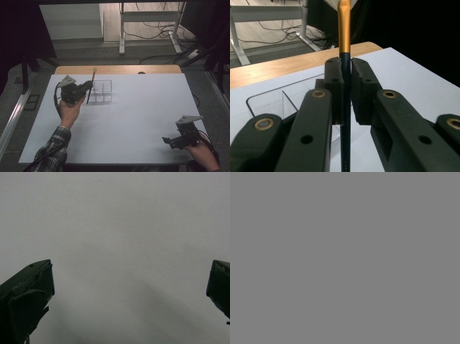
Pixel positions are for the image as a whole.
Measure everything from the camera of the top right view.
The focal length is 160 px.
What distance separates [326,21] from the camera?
182.7 centimetres

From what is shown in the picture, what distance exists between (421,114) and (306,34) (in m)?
2.026

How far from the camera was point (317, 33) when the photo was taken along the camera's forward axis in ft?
7.201

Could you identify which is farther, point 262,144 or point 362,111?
point 362,111

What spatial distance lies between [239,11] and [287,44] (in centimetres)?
57.0

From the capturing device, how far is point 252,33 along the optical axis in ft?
5.913

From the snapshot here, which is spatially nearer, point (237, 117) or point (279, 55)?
point (237, 117)

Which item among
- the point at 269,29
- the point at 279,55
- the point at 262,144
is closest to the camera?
the point at 262,144

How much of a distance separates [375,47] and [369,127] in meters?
0.440

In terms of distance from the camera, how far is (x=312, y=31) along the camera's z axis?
2.201m

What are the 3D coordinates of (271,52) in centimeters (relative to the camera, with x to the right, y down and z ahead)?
(-76.9, -34.9, 157.4)

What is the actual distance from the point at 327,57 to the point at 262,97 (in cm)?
35.5

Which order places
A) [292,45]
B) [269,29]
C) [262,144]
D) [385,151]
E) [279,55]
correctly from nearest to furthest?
[262,144] → [385,151] → [279,55] → [292,45] → [269,29]

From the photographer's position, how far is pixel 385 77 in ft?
1.481

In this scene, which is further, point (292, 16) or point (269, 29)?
point (269, 29)

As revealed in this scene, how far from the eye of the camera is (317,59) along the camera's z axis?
0.488 meters

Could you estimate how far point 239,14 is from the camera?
132.8cm

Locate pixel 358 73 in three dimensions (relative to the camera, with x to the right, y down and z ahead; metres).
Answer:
(0.008, -0.007, 0.092)

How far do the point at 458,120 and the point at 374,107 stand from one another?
36 millimetres

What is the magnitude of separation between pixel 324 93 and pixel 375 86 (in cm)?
2.7

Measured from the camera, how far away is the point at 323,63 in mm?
479

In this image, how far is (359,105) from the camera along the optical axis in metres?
0.088

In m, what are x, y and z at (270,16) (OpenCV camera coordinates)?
(-0.750, -0.707, 1.514)
